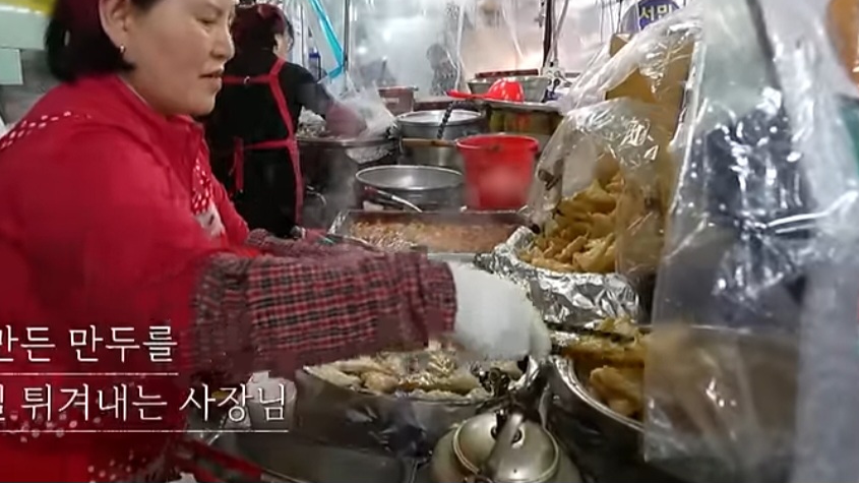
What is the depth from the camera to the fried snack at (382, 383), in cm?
80.8
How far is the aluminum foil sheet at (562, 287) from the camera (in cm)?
89.3
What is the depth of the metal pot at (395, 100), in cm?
310.5
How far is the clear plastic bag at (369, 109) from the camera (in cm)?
231.1
